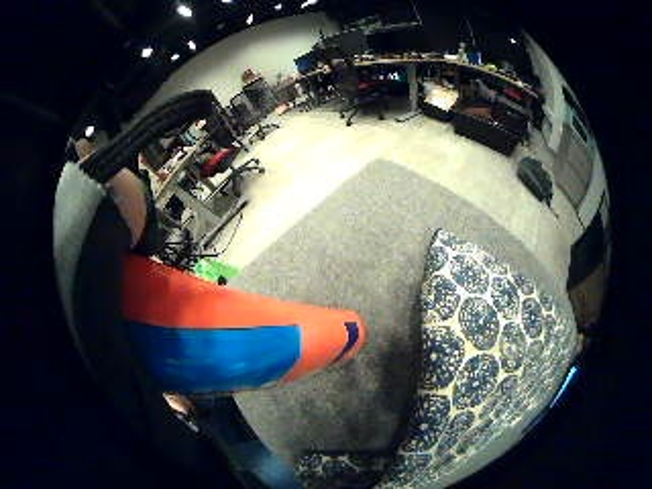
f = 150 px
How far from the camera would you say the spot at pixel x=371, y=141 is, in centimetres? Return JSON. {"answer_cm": 132.1}
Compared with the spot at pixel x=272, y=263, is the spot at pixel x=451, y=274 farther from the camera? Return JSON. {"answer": false}
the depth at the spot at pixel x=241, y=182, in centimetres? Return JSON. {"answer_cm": 183.1}
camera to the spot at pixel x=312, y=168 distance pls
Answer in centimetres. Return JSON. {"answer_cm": 136.9}
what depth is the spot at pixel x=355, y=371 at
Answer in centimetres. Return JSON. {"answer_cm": 12.2}
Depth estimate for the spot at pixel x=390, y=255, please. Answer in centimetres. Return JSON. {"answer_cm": 17.4}
